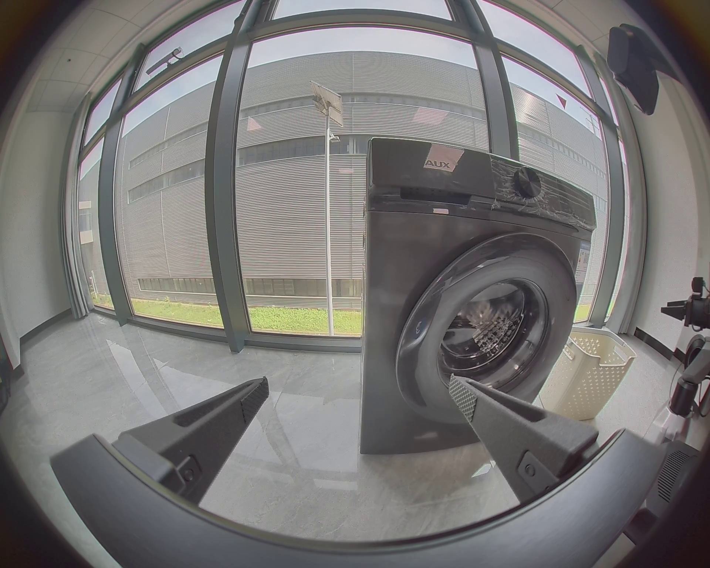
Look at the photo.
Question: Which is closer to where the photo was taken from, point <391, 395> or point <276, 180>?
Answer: point <391, 395>

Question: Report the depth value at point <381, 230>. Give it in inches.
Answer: 11.5

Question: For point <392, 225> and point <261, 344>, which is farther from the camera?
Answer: point <261, 344>

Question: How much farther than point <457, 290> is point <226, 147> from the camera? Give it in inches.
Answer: 16.6

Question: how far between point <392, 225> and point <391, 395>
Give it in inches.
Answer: 14.2

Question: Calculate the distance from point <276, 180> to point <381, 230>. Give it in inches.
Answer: 33.3

